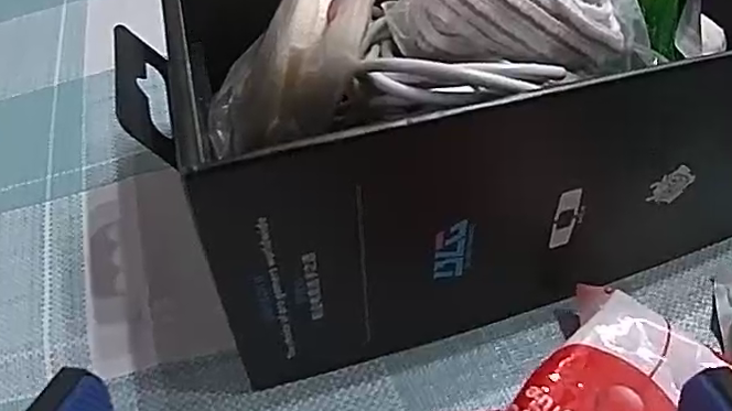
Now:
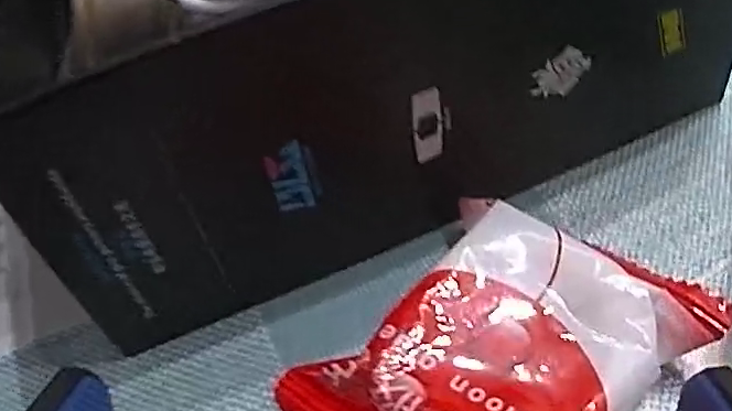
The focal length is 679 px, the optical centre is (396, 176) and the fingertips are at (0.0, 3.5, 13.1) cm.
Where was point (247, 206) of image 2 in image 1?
[407, 270]
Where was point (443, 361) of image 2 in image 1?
out of view
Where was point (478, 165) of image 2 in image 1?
[585, 251]
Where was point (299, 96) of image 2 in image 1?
[476, 183]
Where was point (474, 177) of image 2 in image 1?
[580, 262]
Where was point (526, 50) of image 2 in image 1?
[650, 163]
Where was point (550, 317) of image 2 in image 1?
[660, 390]
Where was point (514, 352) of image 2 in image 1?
out of view
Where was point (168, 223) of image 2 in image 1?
[340, 276]
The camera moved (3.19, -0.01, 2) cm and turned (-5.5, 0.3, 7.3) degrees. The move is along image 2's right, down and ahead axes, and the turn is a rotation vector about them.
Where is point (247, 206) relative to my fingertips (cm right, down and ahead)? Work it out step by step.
Same point in image 1: (407, 270)
Lens distortion: small
Corrected for the turn = (407, 270) rotated by (5.5, -0.3, -7.3) degrees = (411, 203)
Disparity in x = 411 - 247 = 164 px
Pixels from centre = 411 - 396 = 15 px
Depth = (focal length * move right - pixels from centre * move ahead) / disparity = (679 * 3.19 - 15 * 2) / 164 = (2166.01 - 30) / 164 = 2136.01 / 164 = 13.0 cm
Right of the camera = (x - centre x) * depth / focal length = (247 - 396) * 13.0 / 679 = -2.9 cm
Down from the camera = (y - centre y) * depth / focal length = (206 - 176) * 13.0 / 679 = 0.6 cm
Offset = (right, down, depth) - fingertips = (-2.9, 0.6, 13.0) - (0.0, 3.5, 13.1) = (-2.9, -2.9, -0.1) cm
Would closing now pinch that exact spot? no
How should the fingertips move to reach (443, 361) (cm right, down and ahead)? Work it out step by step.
Same point in image 1: out of view, so can't triangulate
Estimated depth ≈ 11.3 cm
Right of the camera = (x - centre x) * depth / focal length = (443 - 396) * 11.3 / 679 = 0.8 cm
Down from the camera = (y - centre y) * depth / focal length = (361 - 176) * 11.3 / 679 = 3.1 cm
Offset = (right, down, depth) - fingertips = (0.8, 3.1, 11.3) - (0.0, 3.5, 13.1) = (0.8, -0.4, -1.8) cm
Would closing now pinch that exact spot? yes
